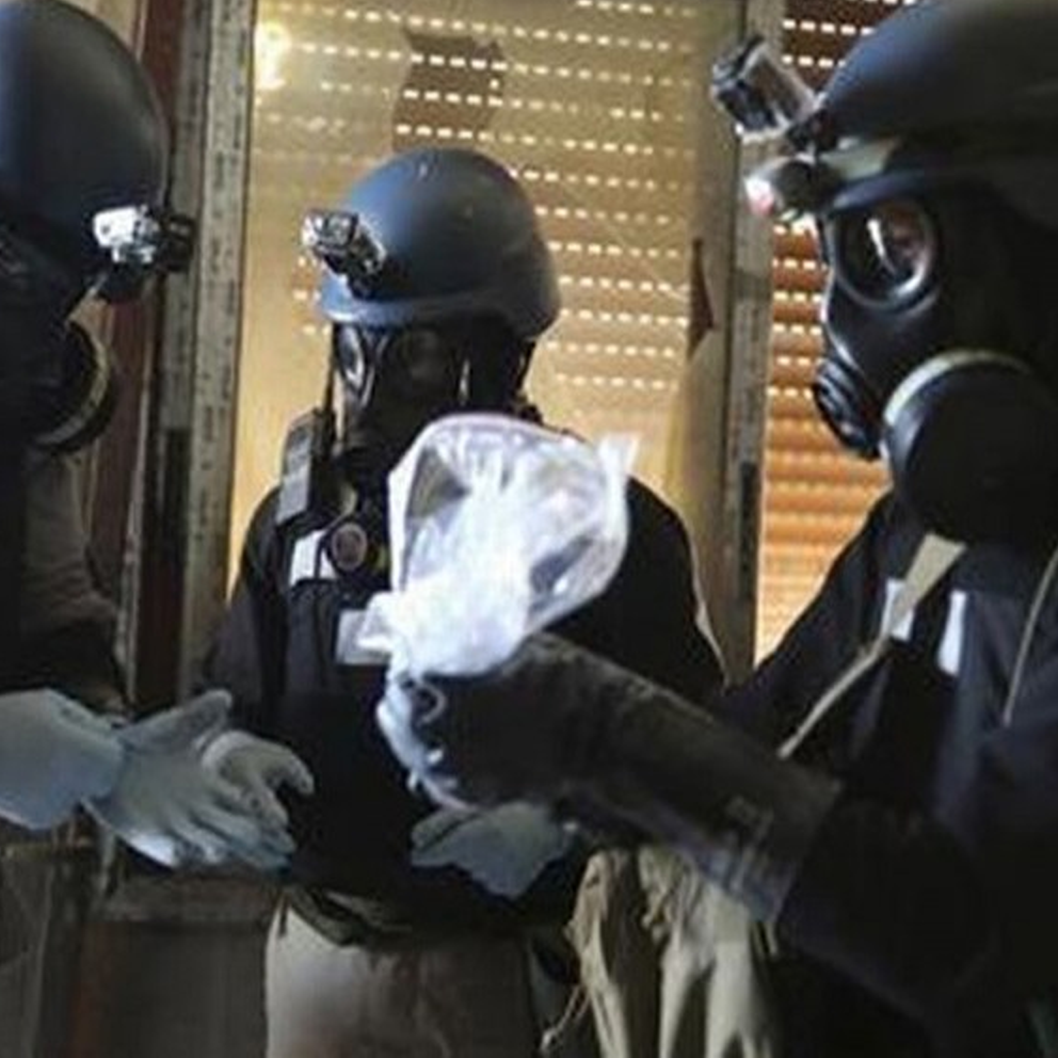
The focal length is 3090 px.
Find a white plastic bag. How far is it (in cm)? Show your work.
Pixel: (494, 541)
Edges: (386, 652), (605, 439)
Apparent span = √((605 - 386)² + (652 - 439)²) = 305 px
Physical span ≈ 19.7 cm
Depth = focal length · physical span / apparent span = 3090 · 19.7 / 305 = 199.6 cm
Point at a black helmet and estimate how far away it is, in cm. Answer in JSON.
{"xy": [29, 128], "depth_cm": 250.0}
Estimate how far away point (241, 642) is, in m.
3.076
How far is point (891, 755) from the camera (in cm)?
206.8
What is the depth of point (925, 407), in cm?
197.3
